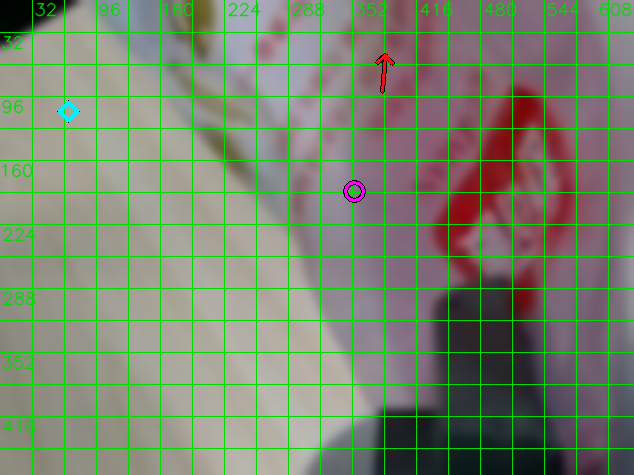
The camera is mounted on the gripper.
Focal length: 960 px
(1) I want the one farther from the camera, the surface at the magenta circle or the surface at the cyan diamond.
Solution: the surface at the cyan diamond
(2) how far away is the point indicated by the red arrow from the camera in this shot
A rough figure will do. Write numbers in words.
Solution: twelve centimetres
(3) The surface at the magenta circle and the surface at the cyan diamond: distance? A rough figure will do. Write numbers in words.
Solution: forty-two centimetres
